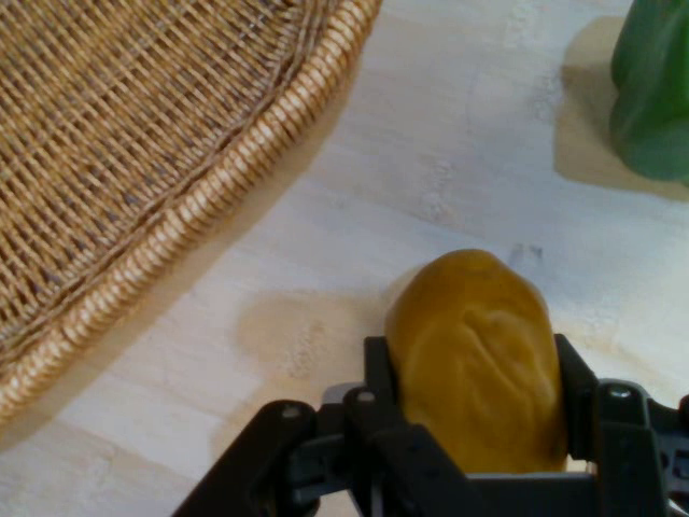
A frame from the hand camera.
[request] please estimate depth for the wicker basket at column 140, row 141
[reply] 0.258 meters
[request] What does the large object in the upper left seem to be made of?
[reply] It seems to be made of woven wicker.
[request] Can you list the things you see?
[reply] I see a woven wicker basket, a yellow-orange rounded object, part of a shiny green object, a black gripper and a pale surface.
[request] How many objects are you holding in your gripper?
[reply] I'm holding one object.
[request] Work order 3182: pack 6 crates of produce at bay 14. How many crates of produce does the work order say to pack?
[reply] The work order says to pack 6 crates.
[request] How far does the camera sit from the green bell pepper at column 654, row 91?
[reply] 0.184 meters
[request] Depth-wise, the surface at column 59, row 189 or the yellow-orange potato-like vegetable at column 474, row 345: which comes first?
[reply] the yellow-orange potato-like vegetable at column 474, row 345
